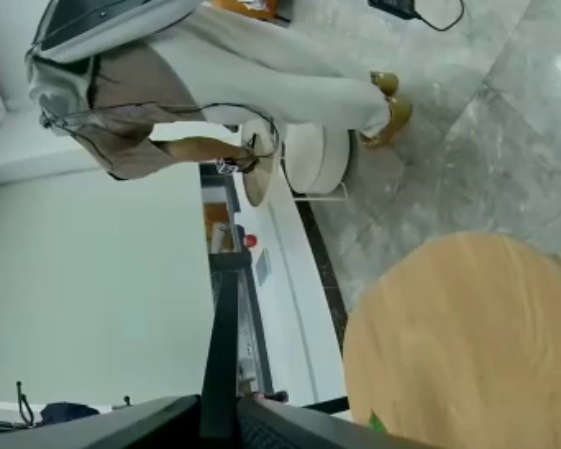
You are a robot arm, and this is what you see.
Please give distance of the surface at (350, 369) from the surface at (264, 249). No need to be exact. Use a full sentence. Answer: Taking depth into account, the surface at (350, 369) and the surface at (264, 249) are 90 cm apart.
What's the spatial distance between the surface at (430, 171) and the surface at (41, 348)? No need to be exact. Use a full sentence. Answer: The surface at (430, 171) and the surface at (41, 348) are 196 cm apart.
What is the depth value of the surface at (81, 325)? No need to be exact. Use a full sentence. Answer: From the viewpoint of this photo, the surface at (81, 325) is 97 cm away.
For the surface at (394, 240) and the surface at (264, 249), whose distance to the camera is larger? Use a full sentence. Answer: Of the surface at (394, 240) and the surface at (264, 249), the camera is farther from the surface at (264, 249).
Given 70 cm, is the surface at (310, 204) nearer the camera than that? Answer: No
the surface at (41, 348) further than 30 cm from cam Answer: Yes
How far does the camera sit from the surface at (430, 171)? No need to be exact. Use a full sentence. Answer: The distance between the camera and the surface at (430, 171) comes out to 85 cm.
